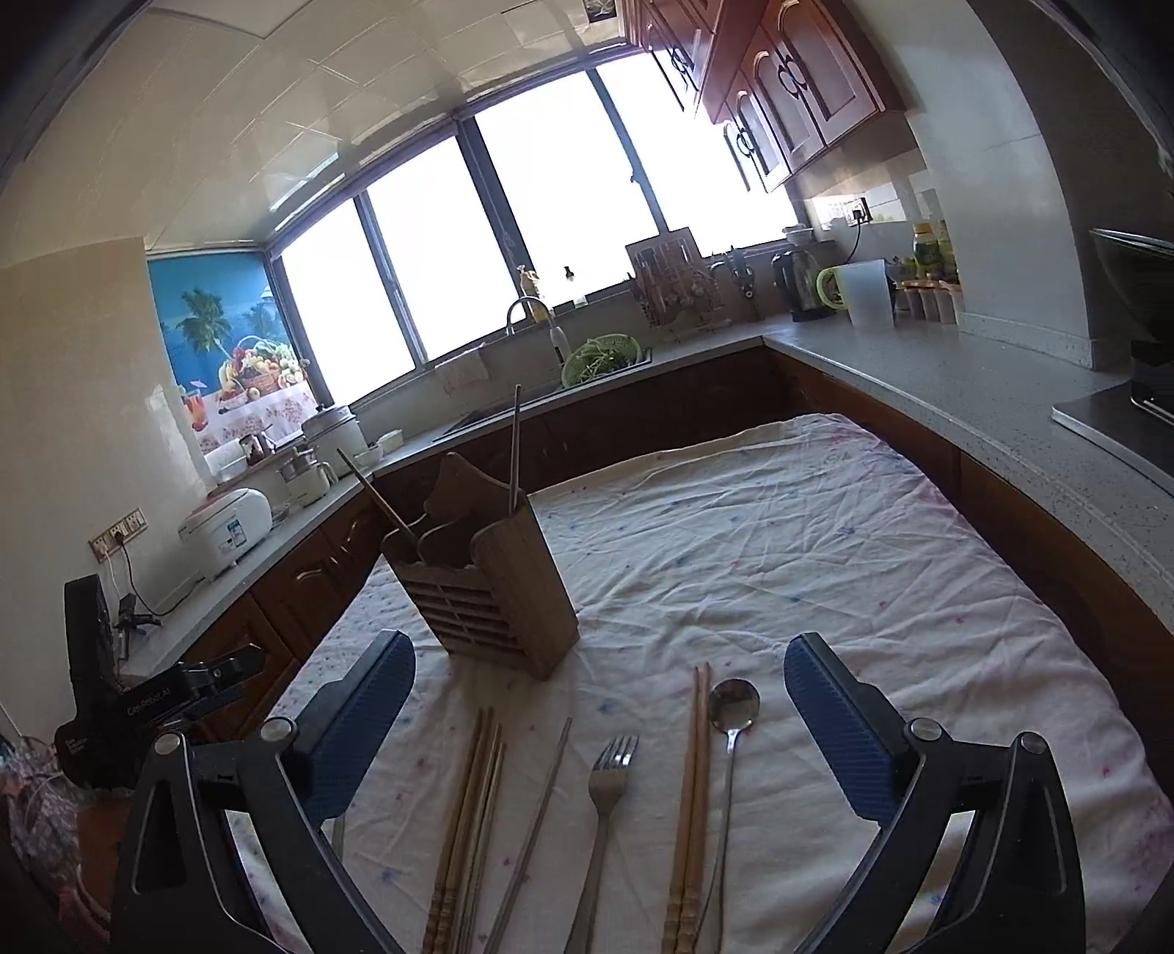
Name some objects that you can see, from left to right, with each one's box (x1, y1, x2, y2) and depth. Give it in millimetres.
- white rice cooker: [178, 488, 272, 580], 1032 mm
- white rice cooker: [302, 405, 368, 476], 1711 mm
- wooden utensil holder: [382, 454, 578, 680], 317 mm
- green vegetable basket: [561, 334, 643, 388], 1561 mm
- silver fork: [564, 735, 639, 954], 248 mm
- electric kettle: [771, 248, 834, 322], 1145 mm
- plastic pitcher: [816, 260, 894, 328], 803 mm
- seasoning bottle: [913, 222, 944, 279], 791 mm

